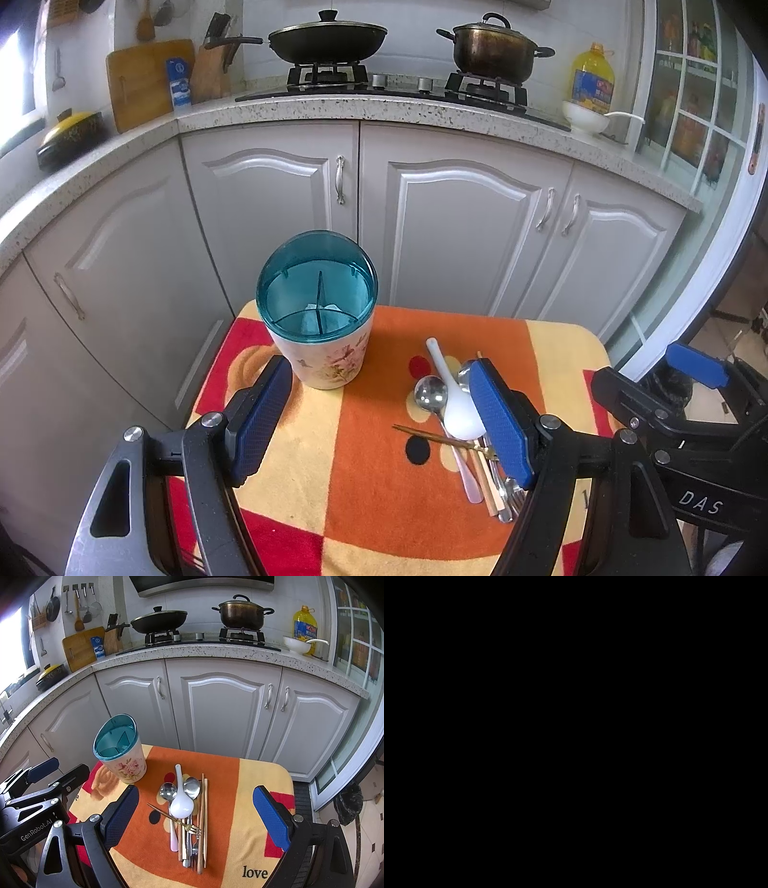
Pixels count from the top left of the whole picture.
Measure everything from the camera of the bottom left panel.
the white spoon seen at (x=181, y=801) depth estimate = 30.1 centimeters
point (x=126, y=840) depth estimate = 25.2 centimeters
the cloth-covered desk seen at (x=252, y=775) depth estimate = 35.2 centimeters
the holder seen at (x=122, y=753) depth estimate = 28.0 centimeters
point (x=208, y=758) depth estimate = 40.4 centimeters
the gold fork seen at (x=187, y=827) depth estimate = 27.2 centimeters
